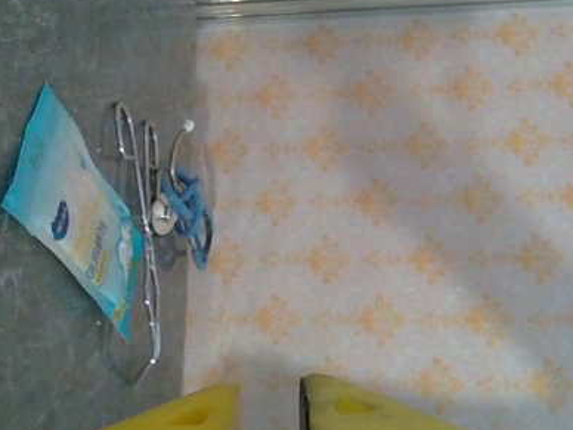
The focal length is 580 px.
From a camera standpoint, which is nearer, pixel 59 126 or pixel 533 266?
pixel 59 126

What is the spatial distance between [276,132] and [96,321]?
0.400 metres

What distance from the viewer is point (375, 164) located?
727 millimetres

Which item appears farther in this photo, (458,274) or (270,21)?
(270,21)

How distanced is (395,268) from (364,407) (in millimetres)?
632

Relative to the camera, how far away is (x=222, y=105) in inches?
30.02

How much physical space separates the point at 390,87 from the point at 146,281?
428 millimetres

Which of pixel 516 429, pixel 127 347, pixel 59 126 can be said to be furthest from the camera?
pixel 516 429

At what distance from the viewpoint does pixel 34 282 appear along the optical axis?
0.331 m

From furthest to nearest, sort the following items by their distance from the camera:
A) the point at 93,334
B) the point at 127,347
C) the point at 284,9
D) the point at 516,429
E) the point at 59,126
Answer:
the point at 284,9 > the point at 516,429 > the point at 127,347 > the point at 93,334 > the point at 59,126

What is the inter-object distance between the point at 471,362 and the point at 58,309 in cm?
48.5

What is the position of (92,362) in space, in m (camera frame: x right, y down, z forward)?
(-0.136, 0.103, 0.406)

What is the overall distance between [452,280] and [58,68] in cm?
50.5

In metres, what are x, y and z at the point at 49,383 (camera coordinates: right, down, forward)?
(-0.142, 0.101, 0.346)

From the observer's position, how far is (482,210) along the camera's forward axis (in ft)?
2.310

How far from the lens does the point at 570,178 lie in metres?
0.700

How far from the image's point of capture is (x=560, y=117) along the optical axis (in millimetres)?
714

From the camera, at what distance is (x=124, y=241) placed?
423mm

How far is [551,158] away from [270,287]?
1.227ft

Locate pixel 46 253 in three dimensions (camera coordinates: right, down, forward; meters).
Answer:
(-0.144, 0.023, 0.344)

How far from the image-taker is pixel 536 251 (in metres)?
0.689

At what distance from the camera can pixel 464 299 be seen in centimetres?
68.7

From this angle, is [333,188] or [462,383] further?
[333,188]
